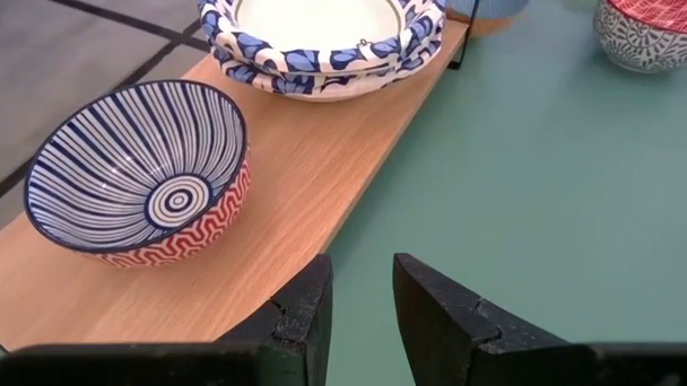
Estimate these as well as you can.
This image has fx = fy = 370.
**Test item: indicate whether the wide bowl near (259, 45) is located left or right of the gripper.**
Left

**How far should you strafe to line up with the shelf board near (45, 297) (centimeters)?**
18.5 cm left

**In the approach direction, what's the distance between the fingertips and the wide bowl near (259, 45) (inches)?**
6.0 in

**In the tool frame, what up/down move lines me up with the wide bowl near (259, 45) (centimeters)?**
7.2 cm up

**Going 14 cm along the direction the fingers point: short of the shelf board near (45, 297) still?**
No

